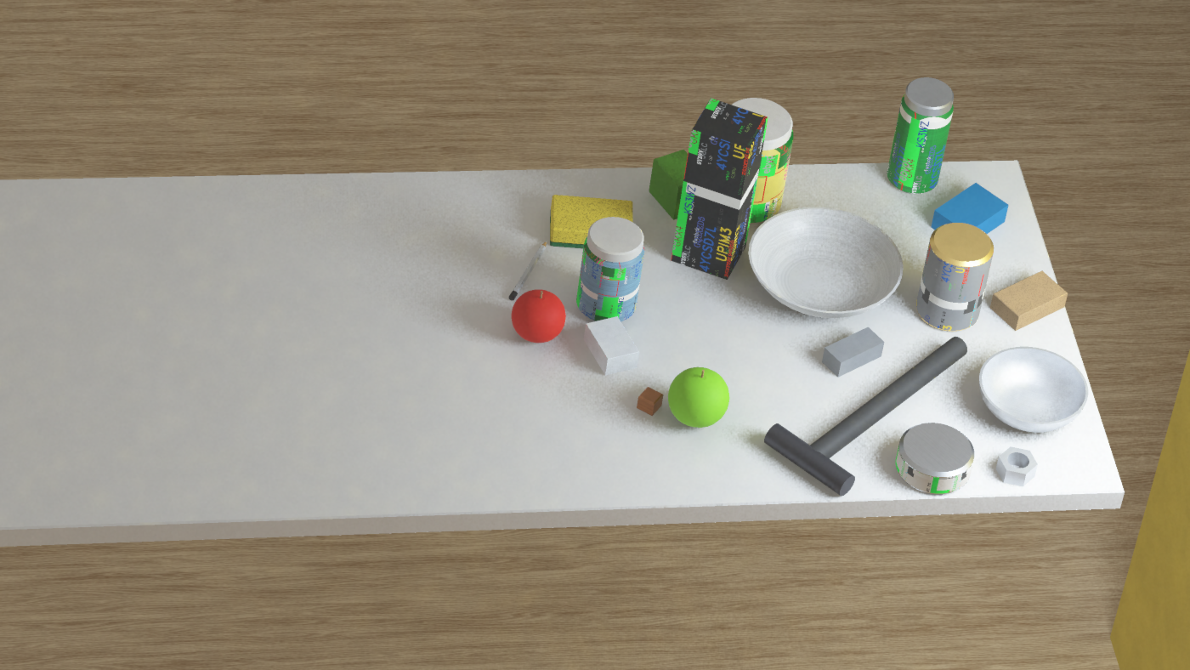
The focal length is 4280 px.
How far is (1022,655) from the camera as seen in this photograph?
5.803 metres

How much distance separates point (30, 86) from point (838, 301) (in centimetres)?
189.5

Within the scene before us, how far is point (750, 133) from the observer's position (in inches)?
190.80

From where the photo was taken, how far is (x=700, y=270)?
16.312 ft

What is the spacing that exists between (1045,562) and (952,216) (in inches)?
40.15

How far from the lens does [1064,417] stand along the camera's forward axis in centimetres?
484.2

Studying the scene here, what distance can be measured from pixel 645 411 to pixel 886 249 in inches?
15.34

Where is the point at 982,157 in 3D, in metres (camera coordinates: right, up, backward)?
(0.593, 0.271, -6.545)

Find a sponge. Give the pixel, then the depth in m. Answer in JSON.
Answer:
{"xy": [580, 217], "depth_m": 4.977}

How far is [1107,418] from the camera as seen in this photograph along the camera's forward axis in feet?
20.199

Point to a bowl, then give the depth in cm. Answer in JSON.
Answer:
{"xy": [1033, 388], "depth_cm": 488.1}

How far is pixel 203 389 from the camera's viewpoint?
474.8 cm

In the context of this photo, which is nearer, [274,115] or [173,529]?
[173,529]

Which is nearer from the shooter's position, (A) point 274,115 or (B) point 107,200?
(B) point 107,200

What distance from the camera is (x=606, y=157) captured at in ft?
21.176

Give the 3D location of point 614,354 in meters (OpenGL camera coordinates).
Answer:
(0.023, -0.023, -4.819)

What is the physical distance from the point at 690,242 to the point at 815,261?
157 millimetres

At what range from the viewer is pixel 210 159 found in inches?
250.36

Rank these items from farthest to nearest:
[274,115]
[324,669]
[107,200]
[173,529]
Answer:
[274,115] → [324,669] → [107,200] → [173,529]
